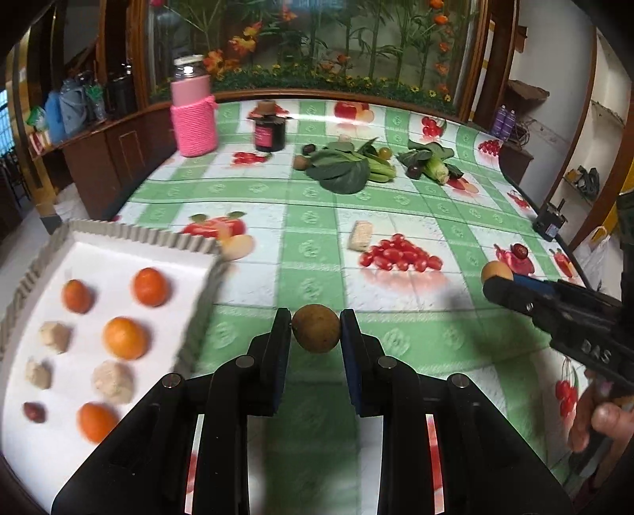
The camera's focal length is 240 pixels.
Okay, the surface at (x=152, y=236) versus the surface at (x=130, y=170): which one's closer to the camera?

the surface at (x=152, y=236)

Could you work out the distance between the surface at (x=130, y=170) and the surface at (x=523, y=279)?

159 centimetres

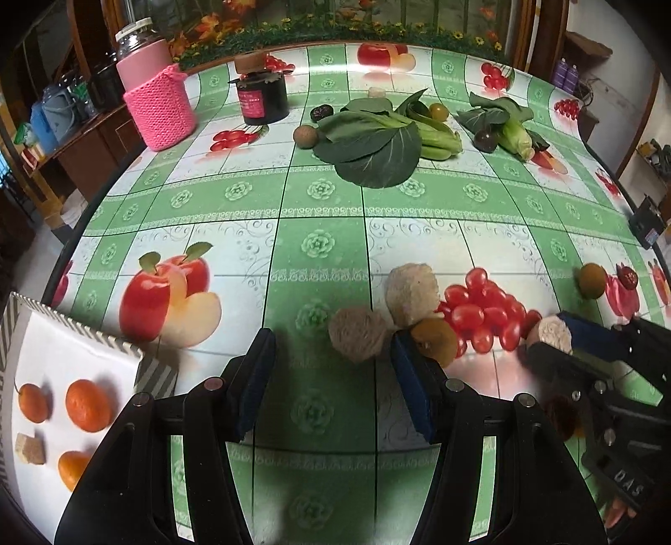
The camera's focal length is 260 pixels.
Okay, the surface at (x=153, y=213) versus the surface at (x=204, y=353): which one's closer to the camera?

the surface at (x=204, y=353)

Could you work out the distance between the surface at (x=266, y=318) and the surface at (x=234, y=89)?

40 centimetres

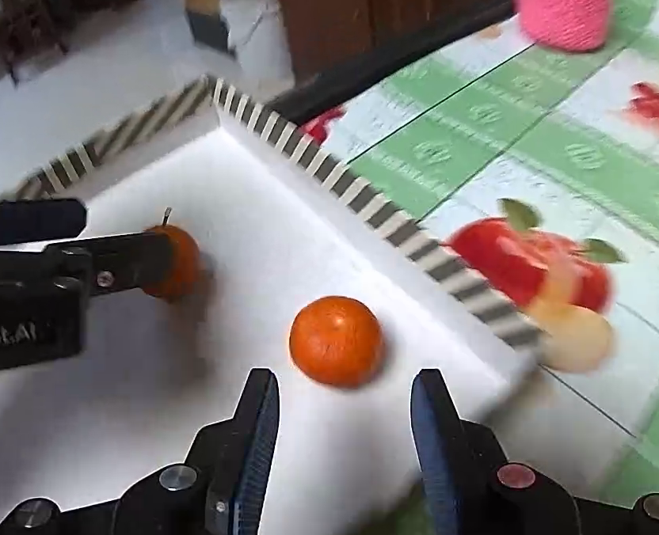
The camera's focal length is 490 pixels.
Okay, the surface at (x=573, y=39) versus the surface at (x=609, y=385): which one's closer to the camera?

the surface at (x=609, y=385)

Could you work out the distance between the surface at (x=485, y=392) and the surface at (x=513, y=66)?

25 centimetres

